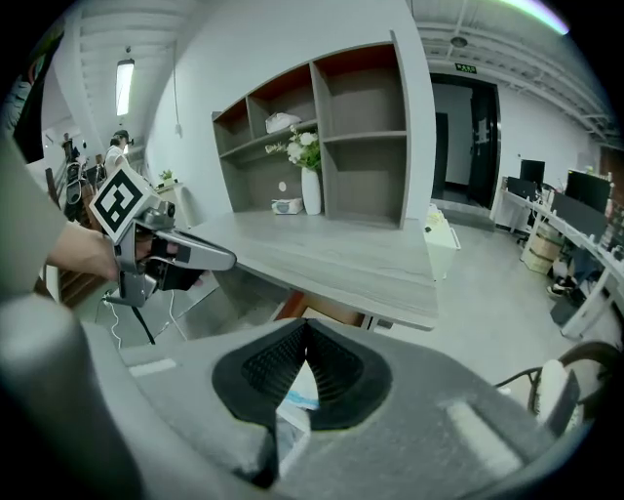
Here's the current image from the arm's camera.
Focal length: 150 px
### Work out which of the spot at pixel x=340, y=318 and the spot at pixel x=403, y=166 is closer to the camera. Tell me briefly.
The spot at pixel x=340, y=318 is closer.

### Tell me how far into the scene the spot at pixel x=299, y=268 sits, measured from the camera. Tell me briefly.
Close to 30.6 cm.

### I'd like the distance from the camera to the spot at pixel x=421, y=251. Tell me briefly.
30.1 cm, roughly.

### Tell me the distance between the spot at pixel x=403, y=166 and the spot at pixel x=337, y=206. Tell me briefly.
I'd say 27.8 cm.

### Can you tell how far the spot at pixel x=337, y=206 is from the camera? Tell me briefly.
57.1 cm from the camera.

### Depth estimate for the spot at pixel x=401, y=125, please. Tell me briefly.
It's roughly 33.9 cm from the lens.

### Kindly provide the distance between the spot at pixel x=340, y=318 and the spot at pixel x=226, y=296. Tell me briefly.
I'd say 89.6 cm.

